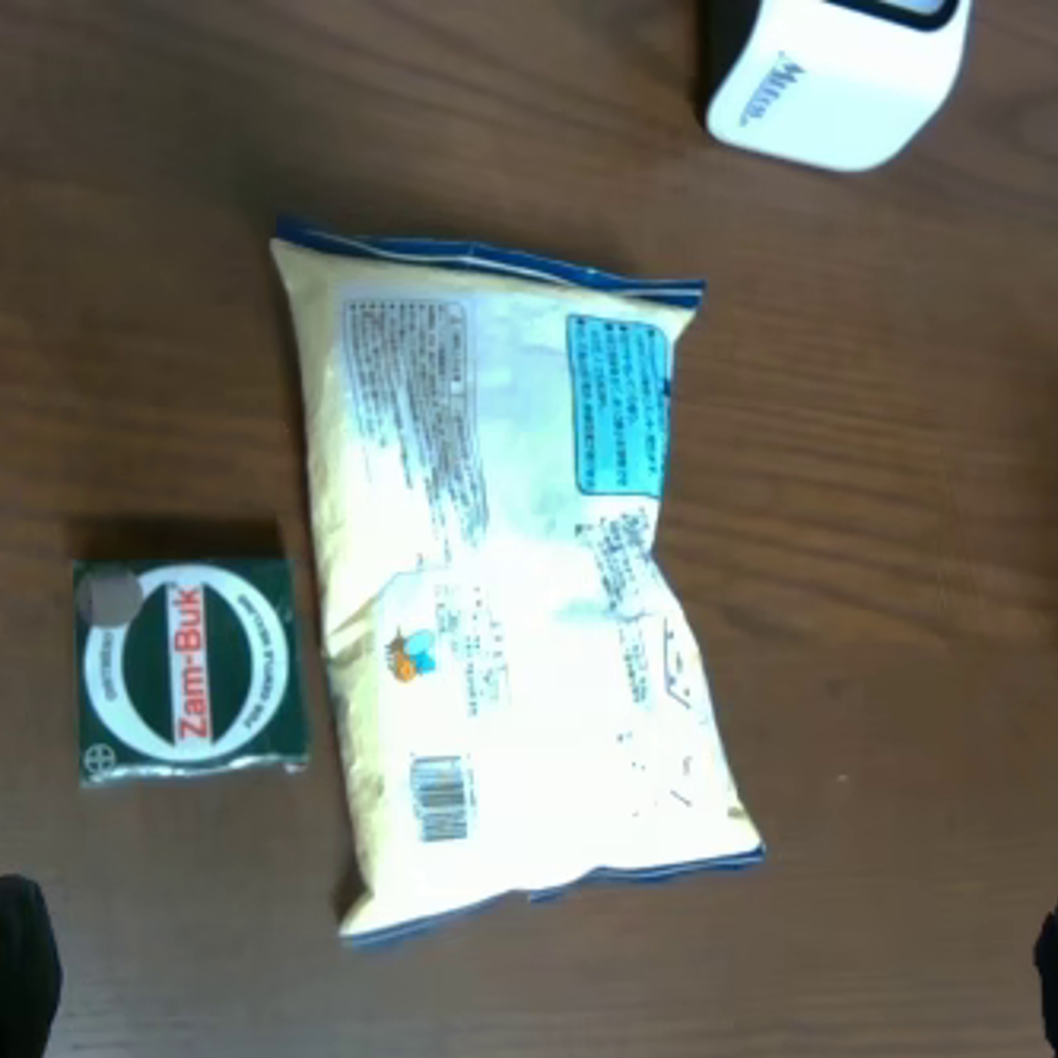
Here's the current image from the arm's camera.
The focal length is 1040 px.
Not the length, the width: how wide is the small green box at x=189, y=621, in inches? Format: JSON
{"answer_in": 2.3}
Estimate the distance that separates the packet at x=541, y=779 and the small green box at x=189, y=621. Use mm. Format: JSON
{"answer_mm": 111}
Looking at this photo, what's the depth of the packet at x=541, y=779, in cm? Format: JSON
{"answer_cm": 30.2}
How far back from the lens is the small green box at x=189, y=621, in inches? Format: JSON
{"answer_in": 11.6}
